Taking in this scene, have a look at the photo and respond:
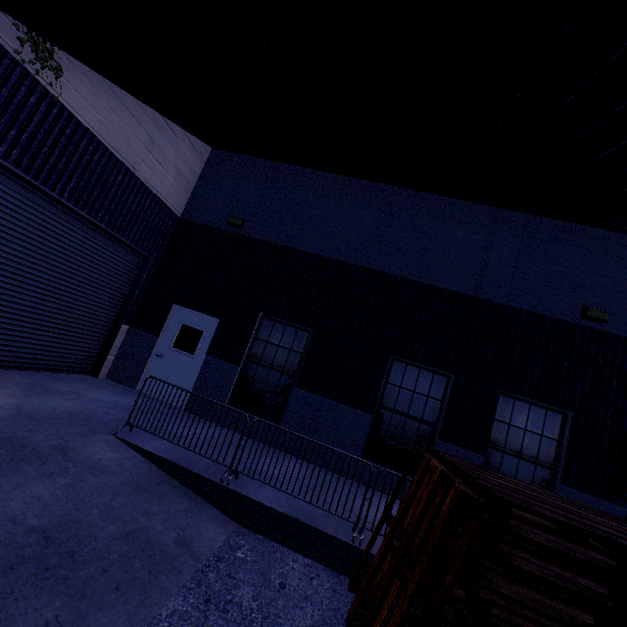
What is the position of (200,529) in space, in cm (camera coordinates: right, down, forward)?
(-142, 271, 393)

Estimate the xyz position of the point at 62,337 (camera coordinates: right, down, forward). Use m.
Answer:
(-5.78, 0.55, 7.21)

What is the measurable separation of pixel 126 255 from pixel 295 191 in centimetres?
489

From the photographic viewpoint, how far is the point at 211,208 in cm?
935

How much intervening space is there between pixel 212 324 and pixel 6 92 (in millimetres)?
5627

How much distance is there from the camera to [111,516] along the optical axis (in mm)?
3396

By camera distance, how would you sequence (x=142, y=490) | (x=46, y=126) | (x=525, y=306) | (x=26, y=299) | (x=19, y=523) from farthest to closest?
(x=525, y=306), (x=26, y=299), (x=46, y=126), (x=142, y=490), (x=19, y=523)

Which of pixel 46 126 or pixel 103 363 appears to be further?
pixel 103 363

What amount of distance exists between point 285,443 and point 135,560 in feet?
15.1

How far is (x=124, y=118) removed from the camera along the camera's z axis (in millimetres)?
6895

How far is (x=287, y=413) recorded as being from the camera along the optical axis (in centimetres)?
762

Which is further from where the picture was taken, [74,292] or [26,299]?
[74,292]

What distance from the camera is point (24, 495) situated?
310 centimetres

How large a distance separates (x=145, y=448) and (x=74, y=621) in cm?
277

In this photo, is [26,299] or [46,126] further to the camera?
[26,299]

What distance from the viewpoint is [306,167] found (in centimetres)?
913

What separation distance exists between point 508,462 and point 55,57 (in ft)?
38.4

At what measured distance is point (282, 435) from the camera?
24.7 feet

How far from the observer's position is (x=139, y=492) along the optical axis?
4012mm

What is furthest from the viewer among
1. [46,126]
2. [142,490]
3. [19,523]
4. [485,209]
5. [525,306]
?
[485,209]

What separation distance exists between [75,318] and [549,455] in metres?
11.1

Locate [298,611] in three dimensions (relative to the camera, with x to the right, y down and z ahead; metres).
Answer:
(-0.16, 3.06, 3.22)

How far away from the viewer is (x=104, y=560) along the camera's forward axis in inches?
113
